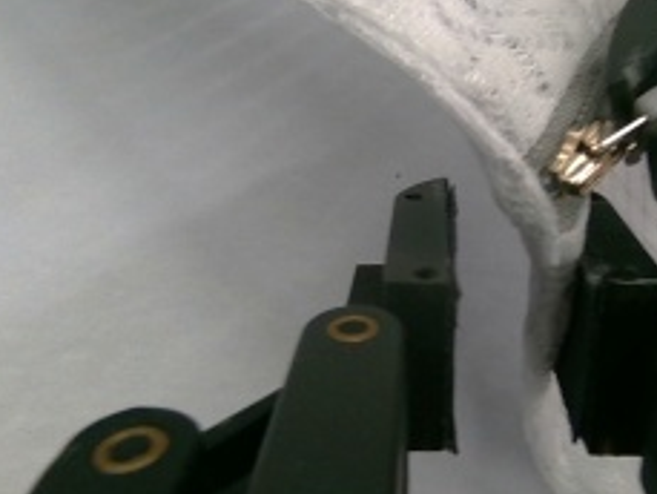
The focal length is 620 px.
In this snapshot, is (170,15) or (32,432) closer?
(32,432)

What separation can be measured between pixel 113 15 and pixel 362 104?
49 mm

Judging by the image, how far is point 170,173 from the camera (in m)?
0.12

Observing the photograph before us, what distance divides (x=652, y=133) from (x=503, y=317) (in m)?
0.07

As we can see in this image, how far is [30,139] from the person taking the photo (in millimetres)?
114

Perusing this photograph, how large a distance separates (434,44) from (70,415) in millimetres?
78

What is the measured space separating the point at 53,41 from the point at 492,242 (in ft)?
0.29

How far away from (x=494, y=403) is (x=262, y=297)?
4.9 centimetres

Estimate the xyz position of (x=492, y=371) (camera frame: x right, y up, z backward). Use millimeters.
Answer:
(32, -25, -120)

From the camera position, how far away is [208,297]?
4.43 inches

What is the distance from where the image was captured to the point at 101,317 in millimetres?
108

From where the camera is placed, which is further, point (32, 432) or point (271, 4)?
point (271, 4)

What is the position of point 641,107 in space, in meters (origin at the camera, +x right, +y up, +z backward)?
(0.034, 0.015, -0.063)

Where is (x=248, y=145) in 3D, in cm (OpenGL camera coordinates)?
(-1.5, 1.9, -12.1)

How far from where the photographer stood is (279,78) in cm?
12.6

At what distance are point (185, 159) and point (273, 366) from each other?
4.1 cm

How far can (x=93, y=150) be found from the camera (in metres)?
0.12

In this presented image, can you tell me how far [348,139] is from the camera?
126 millimetres

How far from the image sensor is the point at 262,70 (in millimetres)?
125

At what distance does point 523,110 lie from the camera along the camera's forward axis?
64mm
